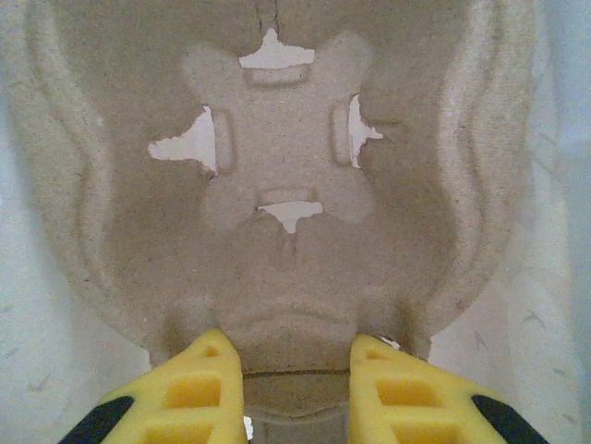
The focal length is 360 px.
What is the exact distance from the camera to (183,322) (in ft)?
0.303

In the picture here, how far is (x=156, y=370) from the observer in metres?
0.072

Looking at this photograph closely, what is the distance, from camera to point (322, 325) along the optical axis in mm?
86

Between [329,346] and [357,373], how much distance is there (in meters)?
0.015

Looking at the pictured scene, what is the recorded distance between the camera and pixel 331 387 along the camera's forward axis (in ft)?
0.282

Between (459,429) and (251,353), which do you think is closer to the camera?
(459,429)

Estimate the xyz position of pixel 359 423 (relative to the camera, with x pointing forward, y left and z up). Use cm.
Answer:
(5.9, -1.0, -3.4)

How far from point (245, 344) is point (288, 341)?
1.0 cm

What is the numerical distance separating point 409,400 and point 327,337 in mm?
22

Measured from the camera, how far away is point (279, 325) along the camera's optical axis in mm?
86

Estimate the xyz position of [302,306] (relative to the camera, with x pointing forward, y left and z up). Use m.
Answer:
(0.087, -0.001, -0.021)

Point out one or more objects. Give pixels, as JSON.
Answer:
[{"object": "brown pulp cup carrier", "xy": [286, 177]}]

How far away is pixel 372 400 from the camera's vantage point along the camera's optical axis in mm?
62

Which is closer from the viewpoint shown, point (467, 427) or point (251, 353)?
point (467, 427)

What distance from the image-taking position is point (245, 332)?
0.086m

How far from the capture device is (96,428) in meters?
0.055

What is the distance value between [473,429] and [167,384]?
2.08 inches
